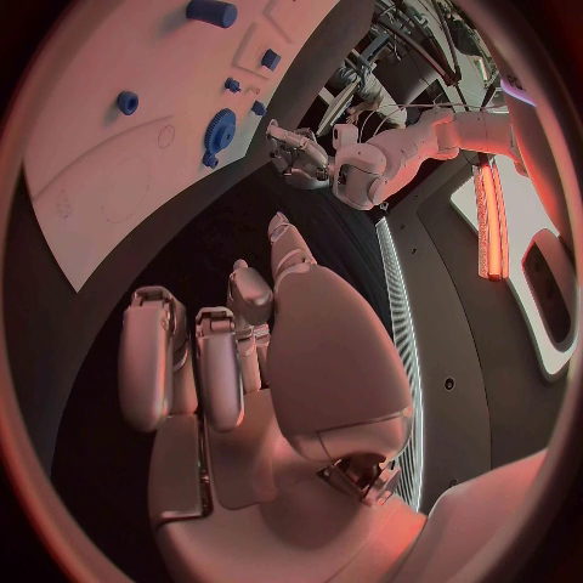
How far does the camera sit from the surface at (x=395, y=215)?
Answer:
7.3 feet
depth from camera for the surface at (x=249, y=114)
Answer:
0.8 feet
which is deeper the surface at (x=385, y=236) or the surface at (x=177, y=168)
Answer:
the surface at (x=385, y=236)
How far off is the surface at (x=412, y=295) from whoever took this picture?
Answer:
4.9 feet
